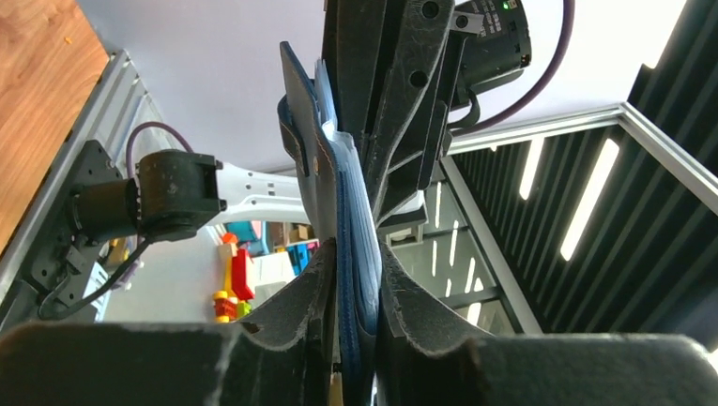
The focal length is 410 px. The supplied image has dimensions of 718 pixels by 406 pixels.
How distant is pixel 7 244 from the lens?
0.35m

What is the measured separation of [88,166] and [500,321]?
4.23m

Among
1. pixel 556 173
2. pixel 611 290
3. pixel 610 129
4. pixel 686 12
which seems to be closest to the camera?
pixel 686 12

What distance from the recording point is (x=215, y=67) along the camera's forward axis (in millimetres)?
669

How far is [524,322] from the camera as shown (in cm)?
387.8

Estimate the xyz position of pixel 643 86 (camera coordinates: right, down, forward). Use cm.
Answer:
(158.2, -64.9, 222.6)

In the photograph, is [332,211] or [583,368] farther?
[332,211]

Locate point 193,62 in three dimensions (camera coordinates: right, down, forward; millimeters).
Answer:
(-269, -229, 655)

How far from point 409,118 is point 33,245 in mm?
374

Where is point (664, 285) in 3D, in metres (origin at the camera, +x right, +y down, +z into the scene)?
(1.823, 0.492, 2.389)

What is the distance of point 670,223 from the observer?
224.9 centimetres

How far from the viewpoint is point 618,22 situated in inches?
27.93

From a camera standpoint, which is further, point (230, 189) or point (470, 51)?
point (230, 189)

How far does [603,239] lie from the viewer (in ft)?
9.39

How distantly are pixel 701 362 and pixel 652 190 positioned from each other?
2.83m

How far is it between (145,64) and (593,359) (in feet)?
2.46

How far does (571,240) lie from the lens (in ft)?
10.59

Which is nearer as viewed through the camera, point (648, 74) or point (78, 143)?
point (78, 143)

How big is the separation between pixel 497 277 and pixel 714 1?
282.3 centimetres

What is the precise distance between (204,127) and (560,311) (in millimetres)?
3709

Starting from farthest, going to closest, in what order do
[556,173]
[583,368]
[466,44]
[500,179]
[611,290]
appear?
[500,179], [556,173], [611,290], [466,44], [583,368]

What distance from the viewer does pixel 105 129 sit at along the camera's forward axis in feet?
1.73

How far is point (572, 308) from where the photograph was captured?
11.253ft
